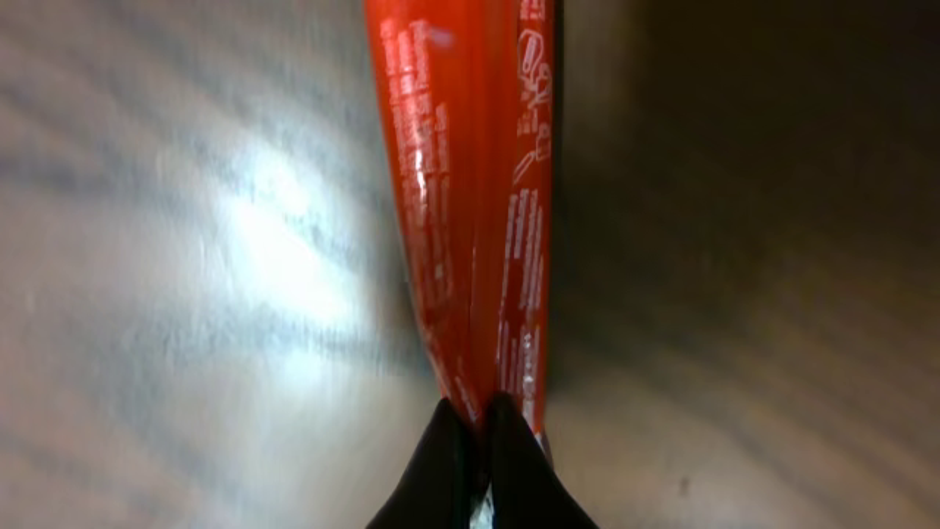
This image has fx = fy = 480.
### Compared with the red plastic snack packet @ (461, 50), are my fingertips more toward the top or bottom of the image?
Bottom.

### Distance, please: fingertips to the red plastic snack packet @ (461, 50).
70 mm.

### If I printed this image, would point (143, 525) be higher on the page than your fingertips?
No.

